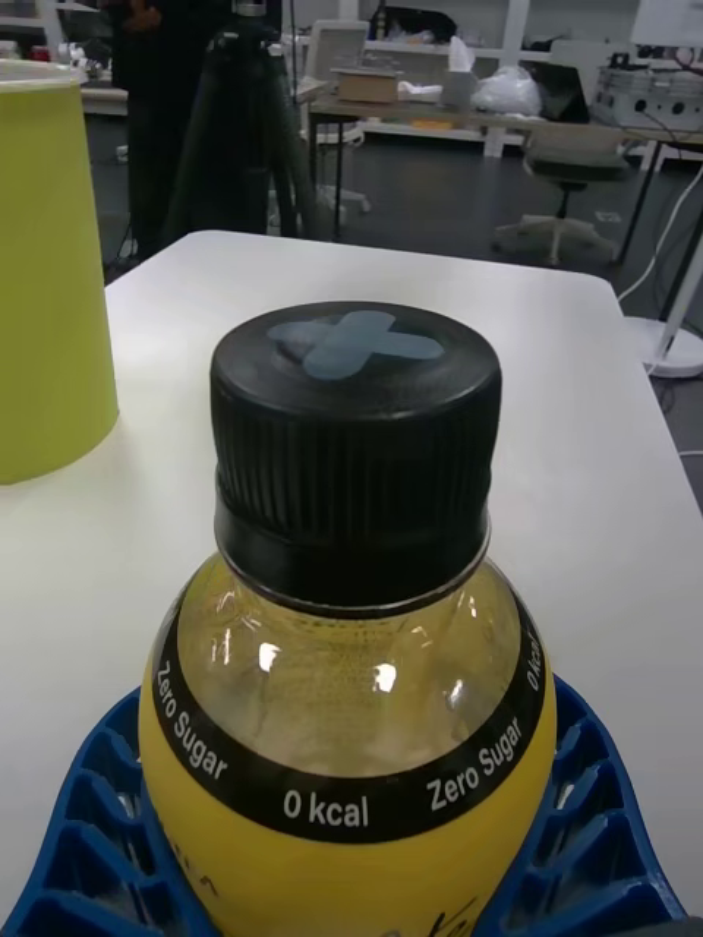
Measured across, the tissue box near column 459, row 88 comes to 5.1 in.
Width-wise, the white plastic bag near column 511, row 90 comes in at 9.9 in.
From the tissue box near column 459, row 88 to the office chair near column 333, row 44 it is 28.5 in.
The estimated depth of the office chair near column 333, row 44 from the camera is 105.0 in.
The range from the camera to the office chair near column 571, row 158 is 109.6 in.
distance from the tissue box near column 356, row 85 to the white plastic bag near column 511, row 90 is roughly 25.2 in
